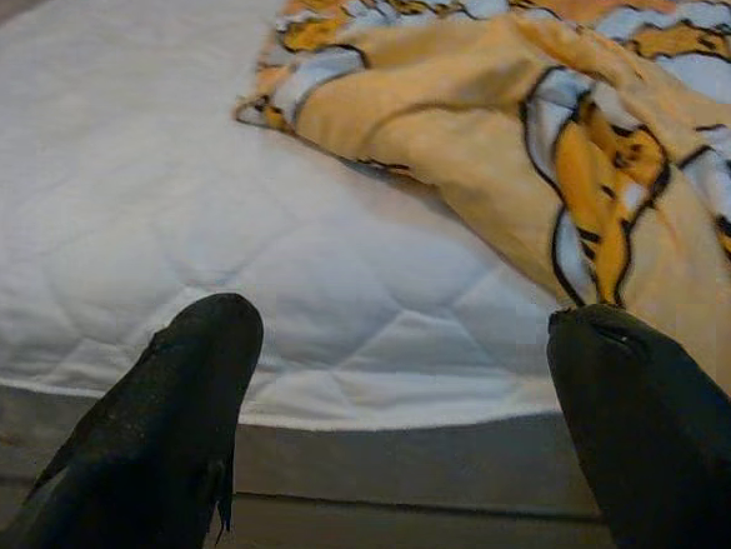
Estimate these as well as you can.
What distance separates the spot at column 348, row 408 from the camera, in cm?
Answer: Approx. 40.5cm.
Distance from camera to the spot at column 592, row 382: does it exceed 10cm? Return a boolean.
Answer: False
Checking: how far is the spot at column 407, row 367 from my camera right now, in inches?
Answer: Approx. 15.7in.
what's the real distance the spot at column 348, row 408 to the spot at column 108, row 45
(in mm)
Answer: Approx. 826mm.
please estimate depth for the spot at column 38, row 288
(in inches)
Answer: Approx. 18.3in.
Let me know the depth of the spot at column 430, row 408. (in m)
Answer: Approx. 0.389m.
